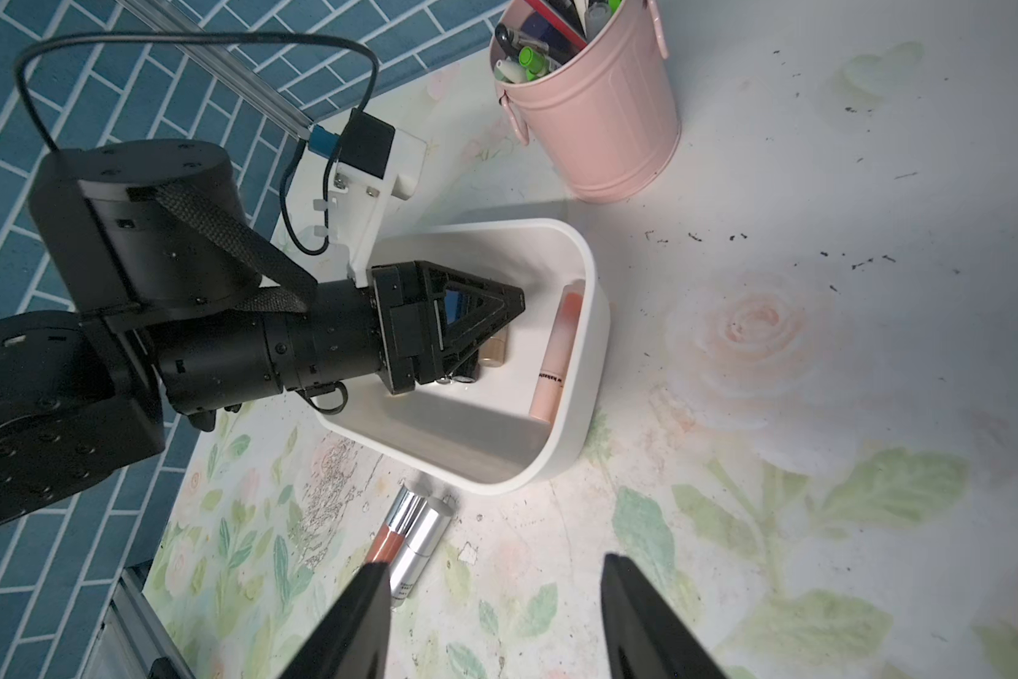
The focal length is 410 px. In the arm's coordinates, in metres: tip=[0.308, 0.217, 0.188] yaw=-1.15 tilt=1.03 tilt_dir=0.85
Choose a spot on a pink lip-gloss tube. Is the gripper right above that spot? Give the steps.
Pink lip-gloss tube: at (550, 383)
Spot straight below the gripper: (672, 558)
Gap right in the picture ≈ -0.057 m
Gap up in the picture ≈ 0.100 m
Picture right, in the arm's axes = (cos(yaw), sin(yaw)) = (cos(-1.15), sin(-1.15)) = (0.408, -0.913)
Picture up, in the arm's axes = (-sin(yaw), cos(yaw)) = (0.913, 0.408)
Move = gap right × picture right + gap up × picture up = -0.057 × (0.408, -0.913) + 0.100 × (0.913, 0.408) = (0.068, 0.093) m
Goal = tip + move = (0.308, 0.217) + (0.068, 0.093) = (0.376, 0.310) m
Distance to move = √(0.068² + 0.093²) = 0.115 m
Lined up (within 0.02 m)? 0.115 ≥ 0.02, so no
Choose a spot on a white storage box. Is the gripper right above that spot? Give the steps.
White storage box: at (461, 431)
Spot straight below the gripper: (672, 558)
Gap right in the picture ≈ -0.149 m
Gap up in the picture ≈ 0.084 m
Picture right, in the arm's axes = (cos(yaw), sin(yaw)) = (cos(-1.15), sin(-1.15)) = (0.408, -0.913)
Picture up, in the arm's axes = (-sin(yaw), cos(yaw)) = (0.913, 0.408)
Move = gap right × picture right + gap up × picture up = -0.149 × (0.408, -0.913) + 0.084 × (0.913, 0.408) = (0.016, 0.170) m
Goal = tip + move = (0.308, 0.217) + (0.016, 0.170) = (0.324, 0.387) m
Distance to move = √(0.016² + 0.170²) = 0.171 m
Lined up (within 0.02 m)? 0.171 ≥ 0.02, so no
